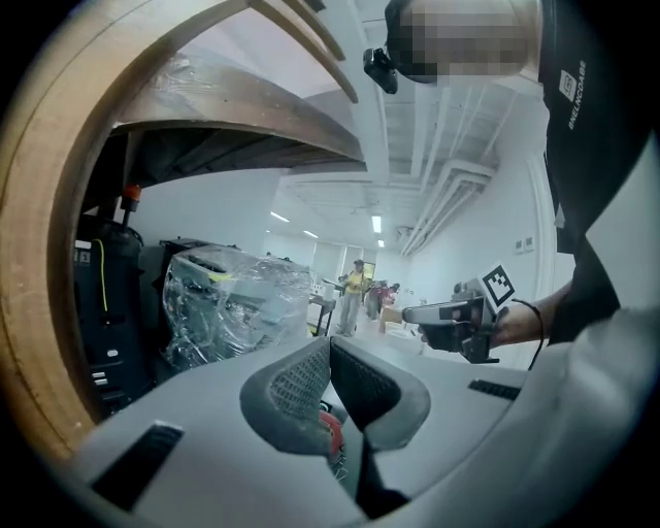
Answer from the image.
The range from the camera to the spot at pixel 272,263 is 0.67 meters.
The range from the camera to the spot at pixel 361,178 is 2.05 meters.
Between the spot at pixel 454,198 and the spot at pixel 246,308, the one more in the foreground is the spot at pixel 246,308.
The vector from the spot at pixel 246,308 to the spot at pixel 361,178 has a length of 2.18 meters.
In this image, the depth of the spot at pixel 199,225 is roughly 1.38 meters.
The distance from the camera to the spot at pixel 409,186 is 1.89 meters.
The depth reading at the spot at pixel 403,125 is 1.19 meters.
